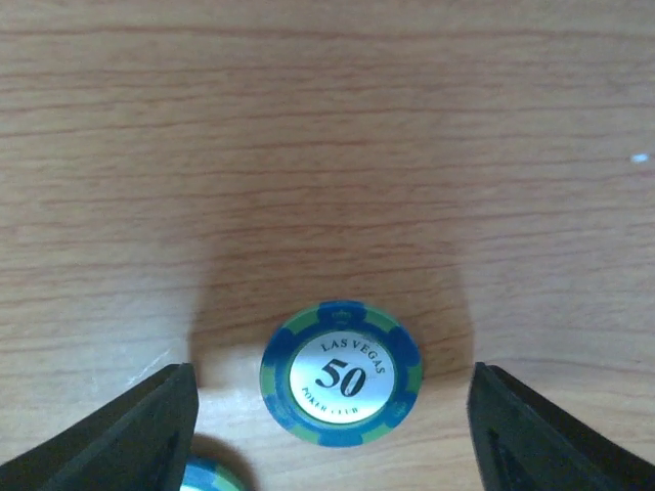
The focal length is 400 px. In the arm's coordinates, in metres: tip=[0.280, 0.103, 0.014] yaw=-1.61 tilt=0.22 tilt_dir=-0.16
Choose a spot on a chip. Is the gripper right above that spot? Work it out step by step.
Chip: pixel (342, 370)
Where the gripper would land: (332, 380)
Error right in the picture ≈ 0.002 m
Error up in the picture ≈ 0.003 m
Picture right, in the arm's axes = (cos(yaw), sin(yaw)) = (cos(-1.61), sin(-1.61)) = (-0.039, -0.999)
Picture up, in the arm's axes = (-sin(yaw), cos(yaw)) = (0.999, -0.039)
Move = error right * picture right + error up * picture up = 0.002 * (-0.039, -0.999) + 0.003 * (0.999, -0.039) = (0.003, -0.002) m
Target = tip + move = (0.280, 0.103) + (0.003, -0.002) = (0.283, 0.101) m
Length of the move = sqrt(0.003^2 + (-0.002)^2) = 0.004 m
Lined up (within 0.02 m)? 0.004 < 0.02, so yes
